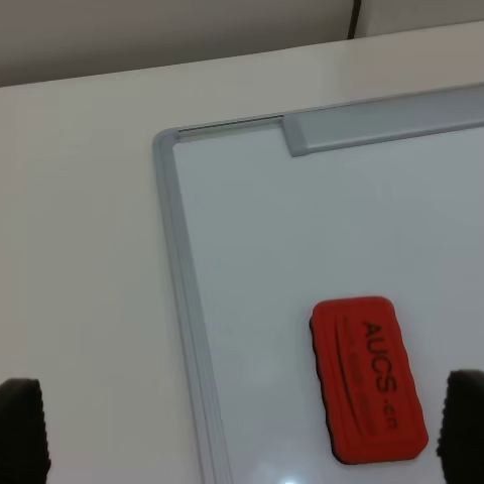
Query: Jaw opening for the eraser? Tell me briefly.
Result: Width-wise, the eraser comes in at 5.5 cm.
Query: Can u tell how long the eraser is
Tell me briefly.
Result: End to end, the eraser spans about 10.1 cm.
